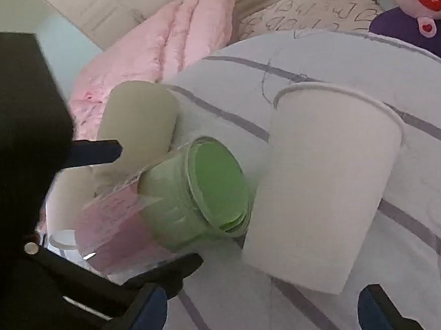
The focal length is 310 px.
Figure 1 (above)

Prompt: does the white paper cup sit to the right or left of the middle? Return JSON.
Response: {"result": "right"}

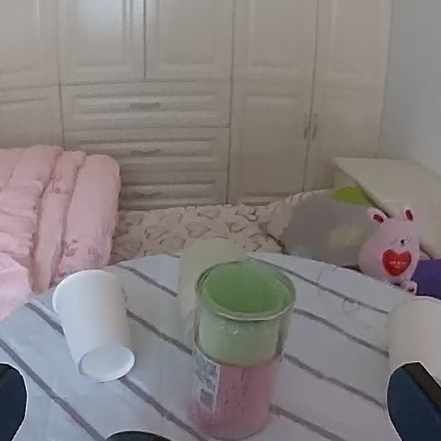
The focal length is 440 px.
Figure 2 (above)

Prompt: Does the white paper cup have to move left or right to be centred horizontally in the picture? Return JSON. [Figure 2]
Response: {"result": "right"}

